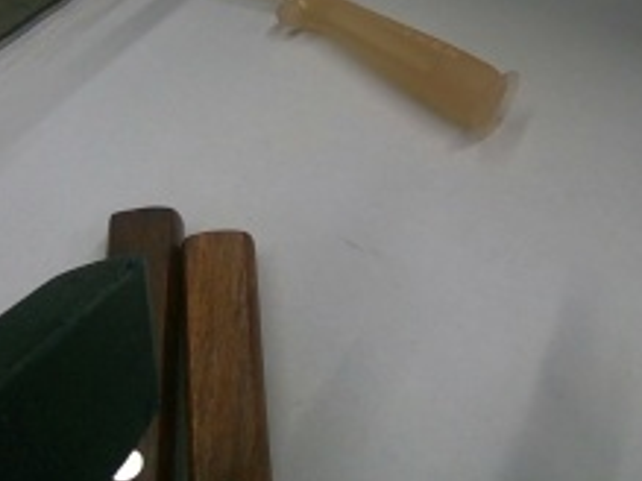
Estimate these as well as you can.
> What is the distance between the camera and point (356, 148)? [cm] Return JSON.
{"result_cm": 17.9}
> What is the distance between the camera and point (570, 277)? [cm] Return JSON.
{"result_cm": 15.3}
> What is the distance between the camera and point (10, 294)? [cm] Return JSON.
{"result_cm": 15.2}
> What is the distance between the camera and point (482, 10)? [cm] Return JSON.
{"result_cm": 22.0}
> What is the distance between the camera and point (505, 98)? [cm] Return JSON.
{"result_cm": 19.2}
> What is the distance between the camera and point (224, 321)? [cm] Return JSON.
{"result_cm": 13.5}
